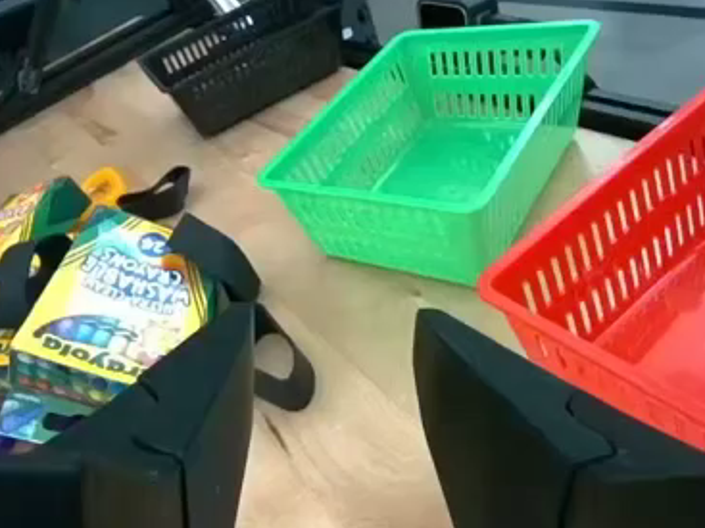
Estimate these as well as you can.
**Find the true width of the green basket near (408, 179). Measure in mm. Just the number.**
182

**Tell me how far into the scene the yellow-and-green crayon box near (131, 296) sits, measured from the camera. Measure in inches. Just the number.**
12

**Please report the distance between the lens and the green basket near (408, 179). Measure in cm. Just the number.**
40

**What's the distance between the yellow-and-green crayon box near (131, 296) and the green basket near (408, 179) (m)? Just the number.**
0.20

